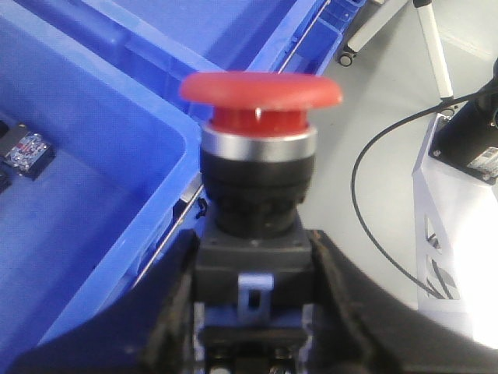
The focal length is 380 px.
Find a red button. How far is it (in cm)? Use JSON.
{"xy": [257, 104], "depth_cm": 8.4}
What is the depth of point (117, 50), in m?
0.32
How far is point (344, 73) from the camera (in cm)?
143.7
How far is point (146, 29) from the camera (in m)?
0.29
